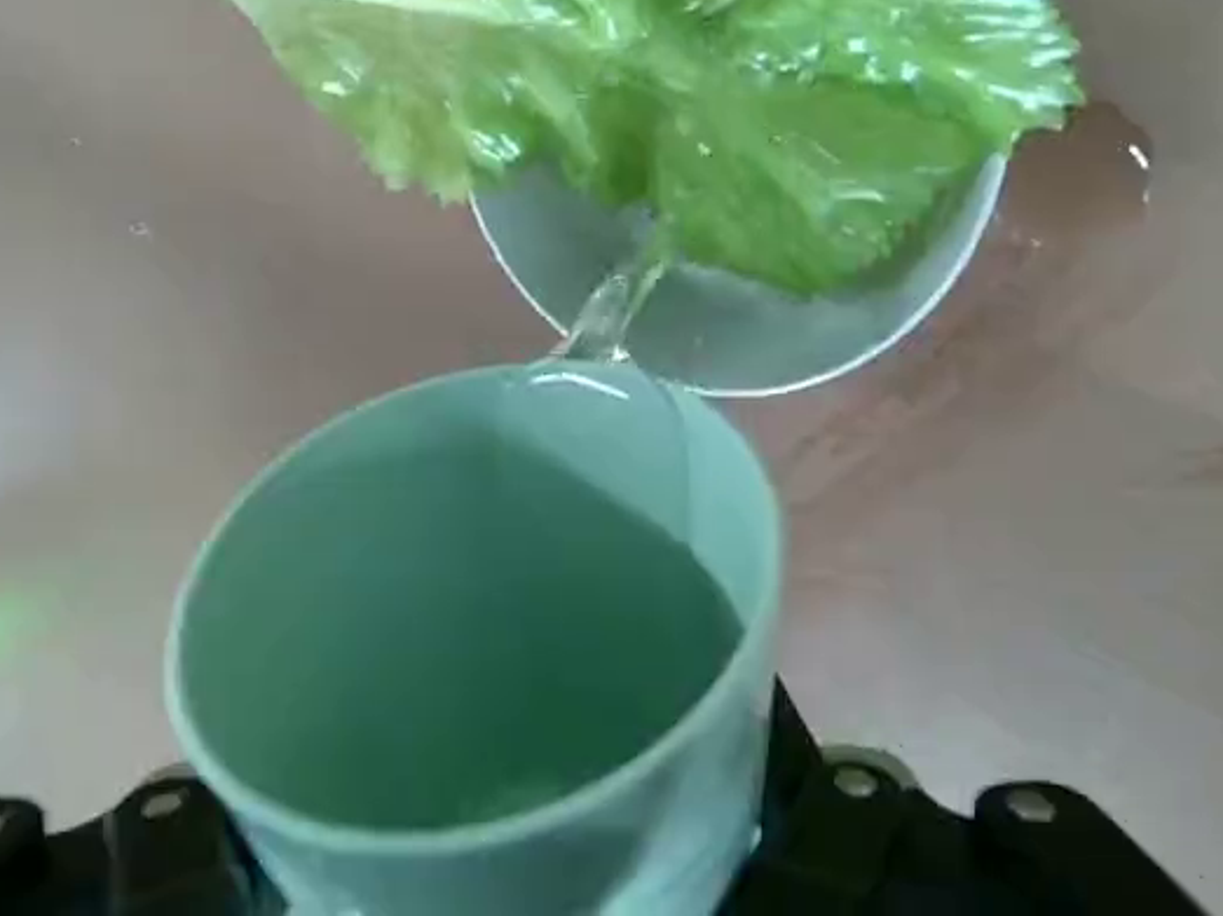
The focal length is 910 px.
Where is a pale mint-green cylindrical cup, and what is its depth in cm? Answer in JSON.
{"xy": [476, 624], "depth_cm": 15.1}
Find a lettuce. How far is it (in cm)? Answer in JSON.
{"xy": [764, 12], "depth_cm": 16.4}
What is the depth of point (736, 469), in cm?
11.8
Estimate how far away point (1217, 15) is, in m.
0.18
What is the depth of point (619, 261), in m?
0.22
